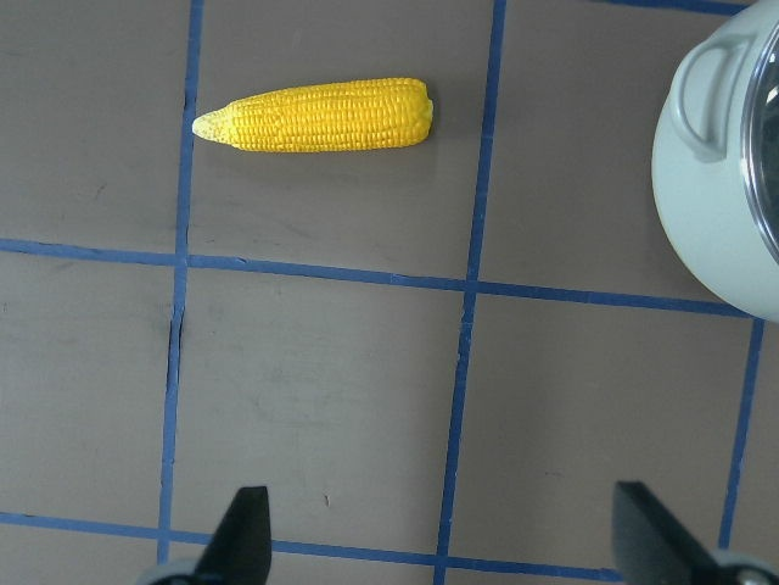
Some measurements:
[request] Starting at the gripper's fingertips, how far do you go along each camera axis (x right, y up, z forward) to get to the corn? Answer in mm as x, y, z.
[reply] [-30, 186, 246]
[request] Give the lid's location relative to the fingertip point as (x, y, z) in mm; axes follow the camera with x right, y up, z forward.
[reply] [196, 158, 157]
